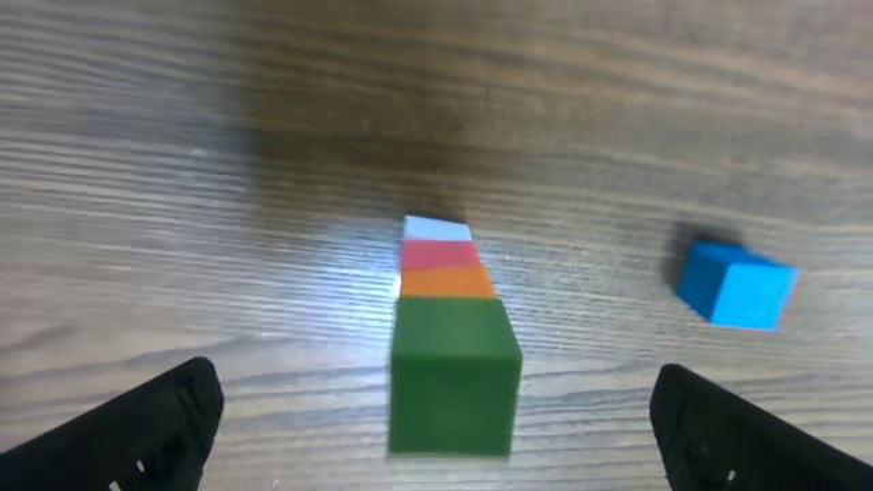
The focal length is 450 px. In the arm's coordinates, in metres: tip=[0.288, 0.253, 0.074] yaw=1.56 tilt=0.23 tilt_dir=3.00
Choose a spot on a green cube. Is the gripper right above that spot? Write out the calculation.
Green cube: at (454, 371)
Going straight down, the gripper lands at: (435, 387)
Error right in the image ≈ 0.003 m
Error up in the image ≈ 0.011 m
Image right, in the arm's axes = (cos(yaw), sin(yaw)) = (cos(1.56), sin(1.56)) = (0.011, 1.000)
Image up, in the arm's axes = (-sin(yaw), cos(yaw)) = (-1.000, 0.011)
Move = error right × image right + error up × image up = 0.003 × (0.011, 1.000) + 0.011 × (-1.000, 0.011) = (-0.011, 0.003) m
Goal = tip + move = (0.288, 0.253) + (-0.011, 0.003) = (0.277, 0.256) m
Length of the move = √((-0.011)² + 0.003²) = 0.011 m
Lined up (within 0.02 m)? 0.011 < 0.02, so yes
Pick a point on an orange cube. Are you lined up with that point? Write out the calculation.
Orange cube: at (446, 284)
Going straight down, the gripper lands at: (435, 387)
Error right in the image ≈ 0.003 m
Error up in the image ≈ 0.015 m
Image right, in the arm's axes = (cos(yaw), sin(yaw)) = (cos(1.56), sin(1.56)) = (0.011, 1.000)
Image up, in the arm's axes = (-sin(yaw), cos(yaw)) = (-1.000, 0.011)
Move = error right × image right + error up × image up = 0.003 × (0.011, 1.000) + 0.015 × (-1.000, 0.011) = (-0.015, 0.003) m
Goal = tip + move = (0.288, 0.253) + (-0.015, 0.003) = (0.273, 0.256) m
Length of the move = √((-0.015)² + 0.003²) = 0.015 m
Lined up (within 0.02 m)? 0.015 < 0.02, so yes
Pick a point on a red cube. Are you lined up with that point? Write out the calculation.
Red cube: at (437, 255)
Going straight down, the gripper lands at: (435, 387)
Error right in the image ≈ 0.001 m
Error up in the image ≈ 0.016 m
Image right, in the arm's axes = (cos(yaw), sin(yaw)) = (cos(1.56), sin(1.56)) = (0.011, 1.000)
Image up, in the arm's axes = (-sin(yaw), cos(yaw)) = (-1.000, 0.011)
Move = error right × image right + error up × image up = 0.001 × (0.011, 1.000) + 0.016 × (-1.000, 0.011) = (-0.016, 0.001) m
Goal = tip + move = (0.288, 0.253) + (-0.016, 0.001) = (0.272, 0.254) m
Length of the move = √((-0.016)² + 0.001²) = 0.016 m
Lined up (within 0.02 m)? 0.016 < 0.02, so yes
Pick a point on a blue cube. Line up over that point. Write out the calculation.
Blue cube: at (738, 285)
Going straight down, the gripper lands at: (435, 387)
Error right in the image ≈ 0.116 m
Error up in the image ≈ 0.000 m
Image right, in the arm's axes = (cos(yaw), sin(yaw)) = (cos(1.56), sin(1.56)) = (0.011, 1.000)
Image up, in the arm's axes = (-sin(yaw), cos(yaw)) = (-1.000, 0.011)
Move = error right × image right + error up × image up = 0.116 × (0.011, 1.000) + 0.000 × (-1.000, 0.011) = (0.001, 0.116) m
Goal = tip + move = (0.288, 0.253) + (0.001, 0.116) = (0.289, 0.369) m
Length of the move = √(0.001² + 0.116²) = 0.116 m
Lined up before the move (within 0.02 m)? 0.116 ≥ 0.02, so no
